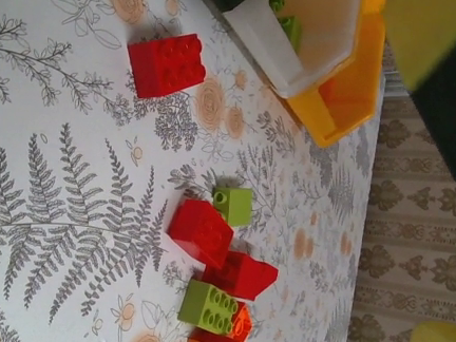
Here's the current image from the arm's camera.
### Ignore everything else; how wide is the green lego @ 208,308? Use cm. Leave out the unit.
3.0

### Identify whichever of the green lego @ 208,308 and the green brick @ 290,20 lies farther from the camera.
green brick

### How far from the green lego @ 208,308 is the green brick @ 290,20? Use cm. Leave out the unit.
25.4

